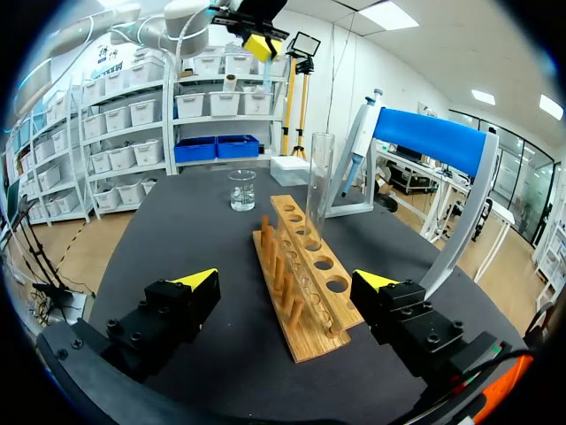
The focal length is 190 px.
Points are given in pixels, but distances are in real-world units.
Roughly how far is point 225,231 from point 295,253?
15.3 cm

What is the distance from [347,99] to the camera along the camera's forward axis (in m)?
2.404

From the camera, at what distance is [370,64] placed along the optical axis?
7.224 ft

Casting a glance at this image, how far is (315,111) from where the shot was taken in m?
2.338

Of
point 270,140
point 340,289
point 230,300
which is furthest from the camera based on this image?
point 270,140

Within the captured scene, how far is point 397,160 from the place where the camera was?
5.472 ft

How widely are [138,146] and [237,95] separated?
3.567 ft

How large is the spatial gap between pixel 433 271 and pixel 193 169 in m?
2.207

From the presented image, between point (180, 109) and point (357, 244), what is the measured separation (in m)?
1.825

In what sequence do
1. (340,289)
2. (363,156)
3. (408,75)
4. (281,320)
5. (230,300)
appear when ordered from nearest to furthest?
(281,320) < (230,300) < (340,289) < (363,156) < (408,75)

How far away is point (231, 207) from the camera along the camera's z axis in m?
0.444

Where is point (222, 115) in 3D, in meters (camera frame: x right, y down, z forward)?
(-0.593, -0.841, 1.508)

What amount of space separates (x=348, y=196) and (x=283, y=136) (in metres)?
1.388

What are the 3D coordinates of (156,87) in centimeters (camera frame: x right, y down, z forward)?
(-130.5, -119.3, 122.9)

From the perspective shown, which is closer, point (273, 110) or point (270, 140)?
point (273, 110)

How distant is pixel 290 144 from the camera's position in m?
2.407

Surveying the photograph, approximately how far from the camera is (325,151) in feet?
0.496

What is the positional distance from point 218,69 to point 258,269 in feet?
6.229

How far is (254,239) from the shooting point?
12.95 inches

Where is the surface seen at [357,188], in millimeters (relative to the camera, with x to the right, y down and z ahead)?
(1118, -291, 2785)

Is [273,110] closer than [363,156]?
No

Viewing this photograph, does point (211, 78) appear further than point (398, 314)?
Yes

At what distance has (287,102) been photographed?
1.584m
